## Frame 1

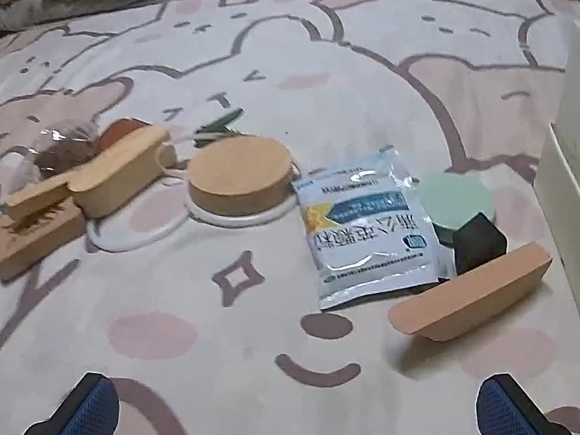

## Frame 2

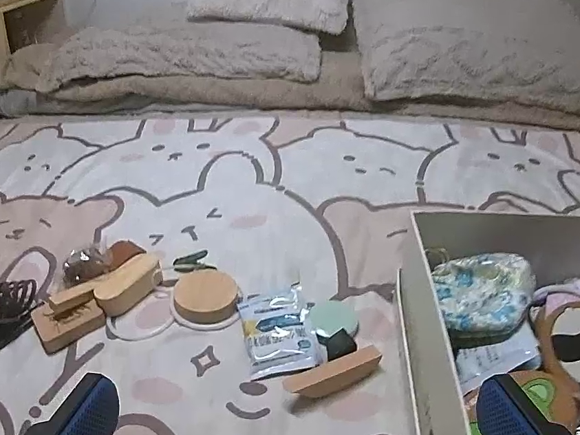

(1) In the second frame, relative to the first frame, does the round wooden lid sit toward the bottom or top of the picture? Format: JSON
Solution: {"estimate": "bottom"}
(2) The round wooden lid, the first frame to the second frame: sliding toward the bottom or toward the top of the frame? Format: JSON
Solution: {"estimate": "toward the bottom"}
